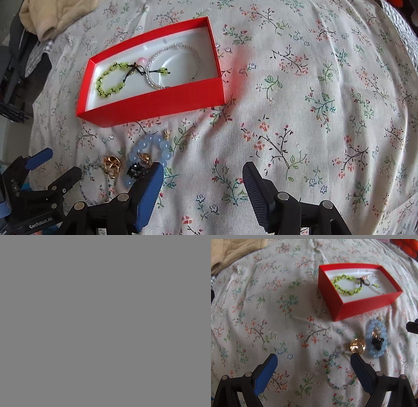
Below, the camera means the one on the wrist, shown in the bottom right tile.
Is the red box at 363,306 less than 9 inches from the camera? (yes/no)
yes

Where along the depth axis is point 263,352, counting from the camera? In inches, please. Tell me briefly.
In this image, the depth of point 263,352 is roughly 5.8 inches.

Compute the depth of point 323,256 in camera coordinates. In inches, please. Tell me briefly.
The depth of point 323,256 is 9.2 inches.

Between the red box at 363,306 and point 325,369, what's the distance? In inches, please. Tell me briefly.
The 3D distance between the red box at 363,306 and point 325,369 comes to 4.8 inches.

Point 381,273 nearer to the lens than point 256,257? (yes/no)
yes

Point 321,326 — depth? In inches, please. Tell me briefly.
The estimated depth of point 321,326 from the camera is 6.5 inches.

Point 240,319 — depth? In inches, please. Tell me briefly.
Looking through the camera, point 240,319 is about 7.1 inches away.

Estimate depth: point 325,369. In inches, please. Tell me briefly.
In camera coordinates, point 325,369 has a depth of 5.5 inches.

